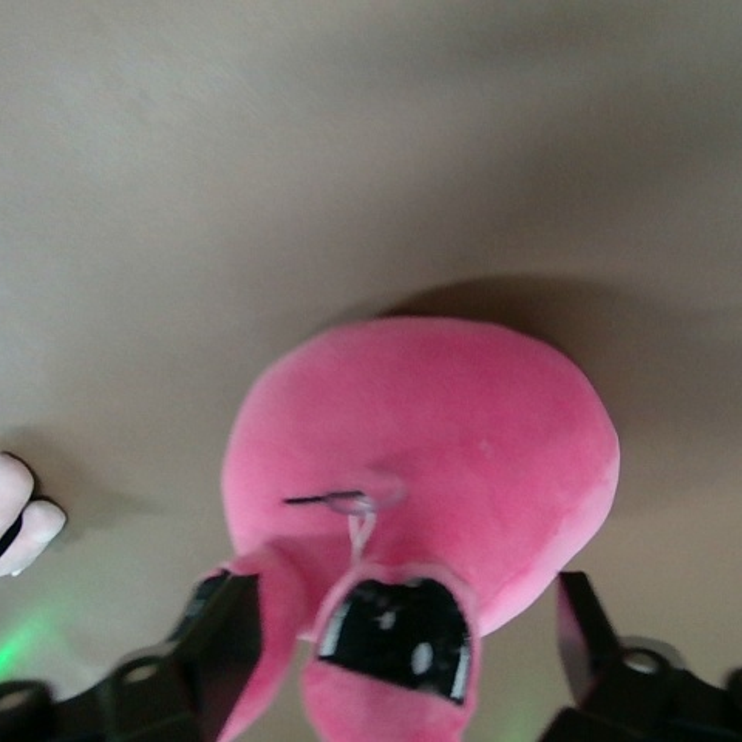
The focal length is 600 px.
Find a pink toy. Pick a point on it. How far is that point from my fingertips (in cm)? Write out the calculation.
Where the fingertips would meet: at (409, 591), depth ≈ 16.4 cm
Pink toy: at (422, 464), depth ≈ 20.8 cm
Forward = object depth - fingertip depth = 20.8 - 16.4 = 4.4 cm
Right of the fingertips ≈ 0.2 cm
Down from the fingertips ≈ -2.8 cm
Straight-line distance = sqrt(forward^2 + right^2 + down^2) = sqrt(4.4^2 + 0.2^2 + (-2.8)^2) = 5.2 cm
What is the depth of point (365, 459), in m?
0.21
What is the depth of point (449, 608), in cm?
17.2
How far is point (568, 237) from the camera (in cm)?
26.2
